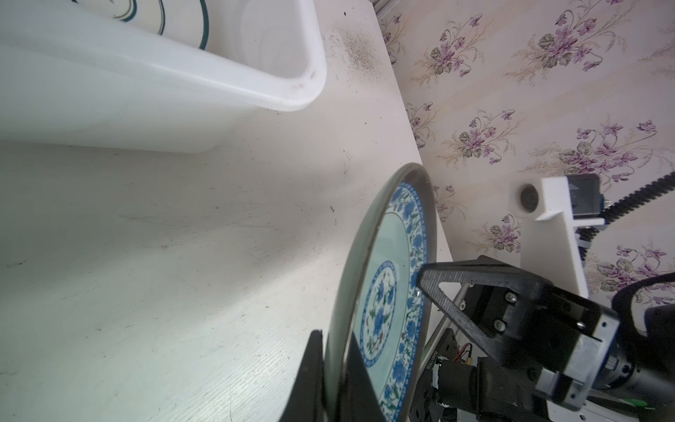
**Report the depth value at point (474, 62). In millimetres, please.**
That's 553 mm.

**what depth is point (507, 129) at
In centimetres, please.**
54.1 cm from the camera.

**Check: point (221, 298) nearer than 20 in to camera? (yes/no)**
Yes

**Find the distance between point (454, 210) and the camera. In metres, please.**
The depth is 0.654 m.

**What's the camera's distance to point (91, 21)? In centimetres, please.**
Around 7.8 cm.

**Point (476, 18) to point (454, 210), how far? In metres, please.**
Best guess: 0.423 m.

